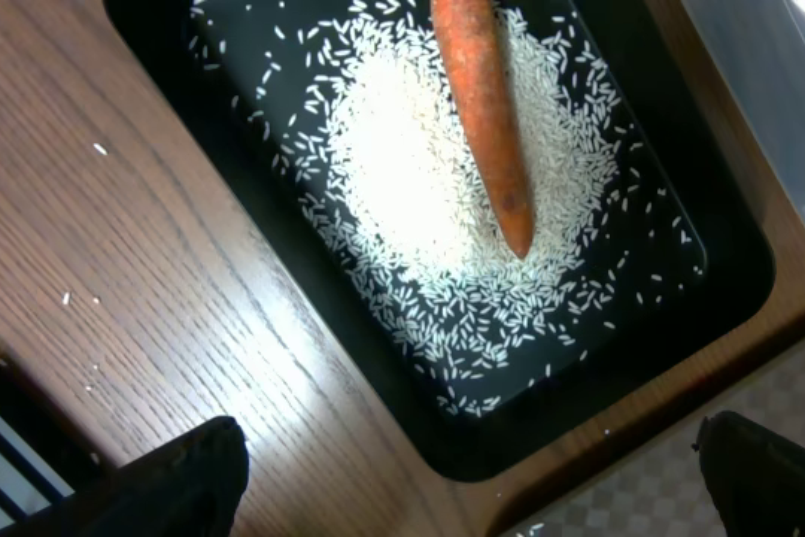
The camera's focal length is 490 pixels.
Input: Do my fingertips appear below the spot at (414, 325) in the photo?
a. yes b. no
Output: a.
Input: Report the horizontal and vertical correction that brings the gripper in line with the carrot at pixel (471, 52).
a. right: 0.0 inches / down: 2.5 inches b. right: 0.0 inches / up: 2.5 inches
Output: b.
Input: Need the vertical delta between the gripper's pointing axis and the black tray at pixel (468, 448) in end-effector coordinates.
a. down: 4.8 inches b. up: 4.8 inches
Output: a.
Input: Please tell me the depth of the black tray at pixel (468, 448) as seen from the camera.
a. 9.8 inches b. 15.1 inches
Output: a.
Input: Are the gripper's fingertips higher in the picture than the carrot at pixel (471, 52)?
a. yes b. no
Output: b.
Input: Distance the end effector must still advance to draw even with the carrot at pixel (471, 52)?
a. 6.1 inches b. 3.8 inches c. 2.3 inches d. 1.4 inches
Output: a.
